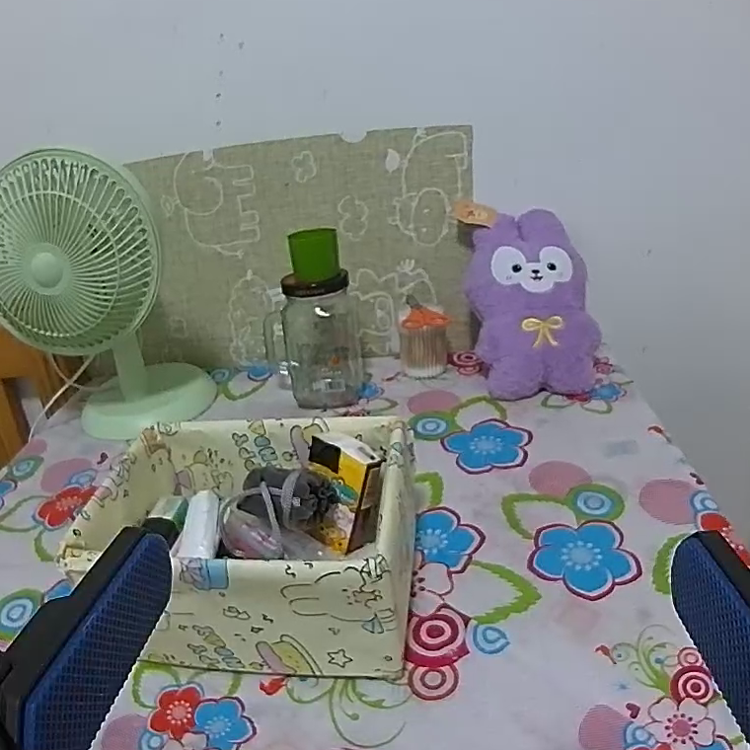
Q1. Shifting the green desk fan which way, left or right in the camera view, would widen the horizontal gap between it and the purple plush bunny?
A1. left

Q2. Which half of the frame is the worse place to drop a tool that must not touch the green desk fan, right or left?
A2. left

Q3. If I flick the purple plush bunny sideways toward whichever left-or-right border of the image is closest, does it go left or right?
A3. right

